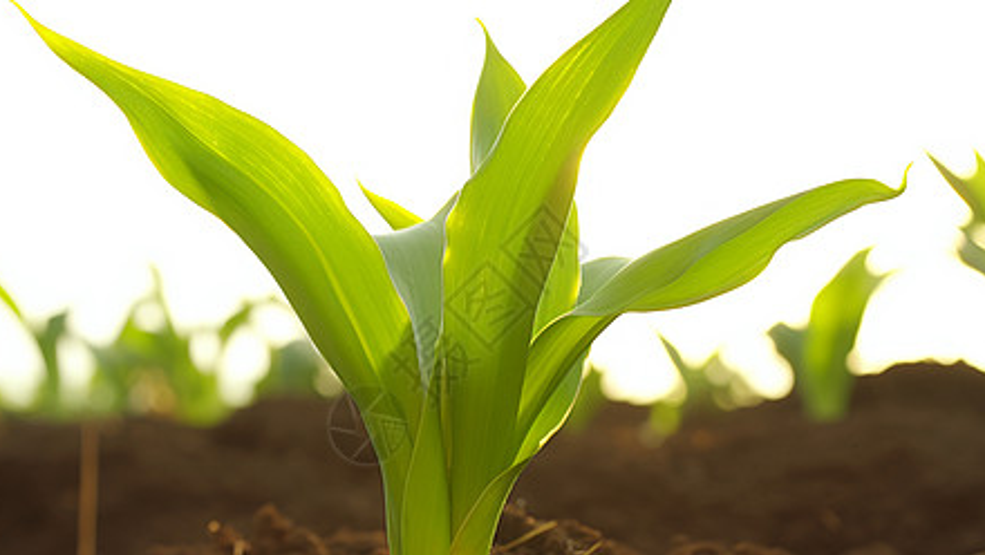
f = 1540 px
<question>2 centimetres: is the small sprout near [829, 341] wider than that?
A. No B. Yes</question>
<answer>B</answer>
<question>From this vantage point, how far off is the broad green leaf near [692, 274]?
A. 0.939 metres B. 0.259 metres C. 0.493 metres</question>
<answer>C</answer>
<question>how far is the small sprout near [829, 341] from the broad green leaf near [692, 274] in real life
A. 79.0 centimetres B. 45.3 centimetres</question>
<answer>B</answer>
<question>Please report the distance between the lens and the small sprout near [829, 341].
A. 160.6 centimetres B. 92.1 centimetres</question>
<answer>B</answer>
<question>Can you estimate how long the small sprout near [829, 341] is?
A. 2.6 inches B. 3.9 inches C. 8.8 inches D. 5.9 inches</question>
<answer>B</answer>
